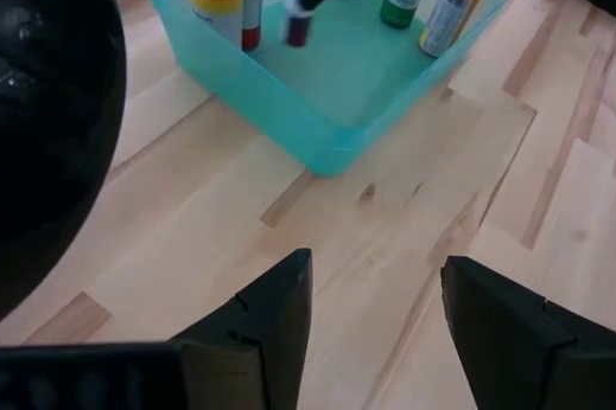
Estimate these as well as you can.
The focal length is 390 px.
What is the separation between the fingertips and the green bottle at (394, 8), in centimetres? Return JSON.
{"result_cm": 34}
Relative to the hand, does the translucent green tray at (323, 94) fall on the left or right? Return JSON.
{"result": "left"}
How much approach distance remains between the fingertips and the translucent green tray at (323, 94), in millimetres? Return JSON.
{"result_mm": 239}
